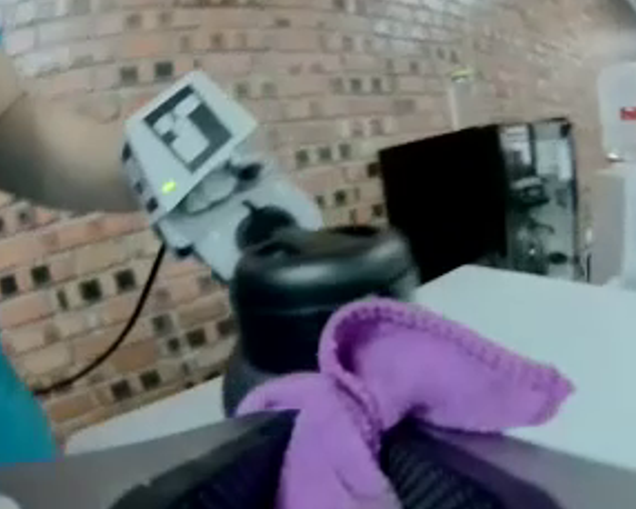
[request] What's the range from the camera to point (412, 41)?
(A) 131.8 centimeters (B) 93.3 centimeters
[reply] B
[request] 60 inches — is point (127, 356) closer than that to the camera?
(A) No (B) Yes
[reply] B
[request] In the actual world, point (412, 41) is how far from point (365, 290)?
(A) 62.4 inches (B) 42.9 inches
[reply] B
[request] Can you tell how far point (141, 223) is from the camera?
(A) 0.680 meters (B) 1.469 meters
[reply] A
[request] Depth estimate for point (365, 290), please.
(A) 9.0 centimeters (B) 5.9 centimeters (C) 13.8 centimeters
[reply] C
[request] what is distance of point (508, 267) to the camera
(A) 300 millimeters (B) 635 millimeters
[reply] B
